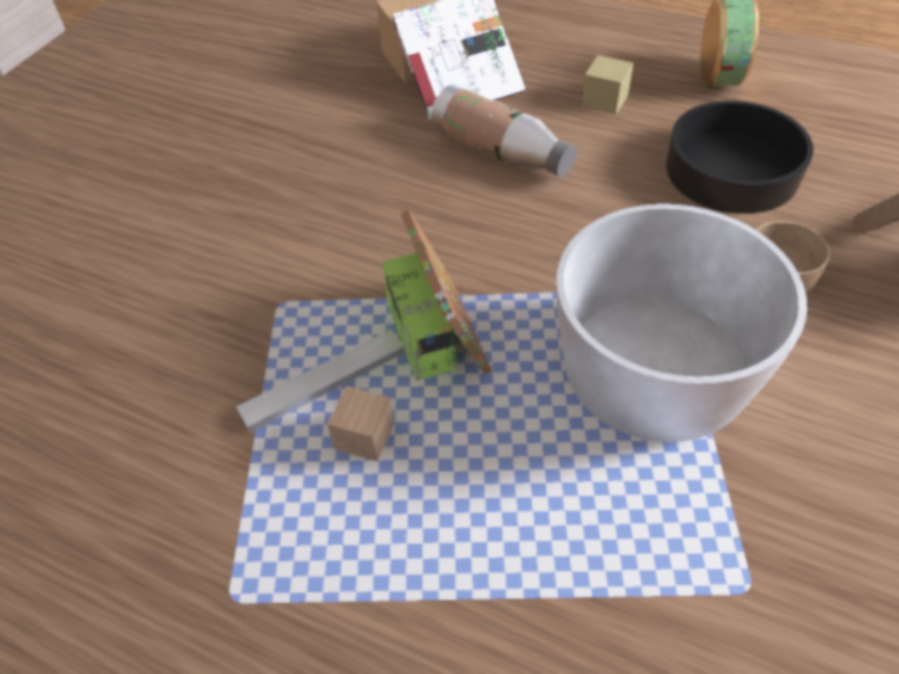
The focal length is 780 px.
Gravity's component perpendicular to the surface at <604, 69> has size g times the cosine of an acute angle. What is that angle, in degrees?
0°

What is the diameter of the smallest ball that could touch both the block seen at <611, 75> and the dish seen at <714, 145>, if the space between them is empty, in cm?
7.1 centimeters

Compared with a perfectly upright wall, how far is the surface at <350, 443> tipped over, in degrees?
0°

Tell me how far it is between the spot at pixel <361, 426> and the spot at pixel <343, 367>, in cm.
7.6 centimeters

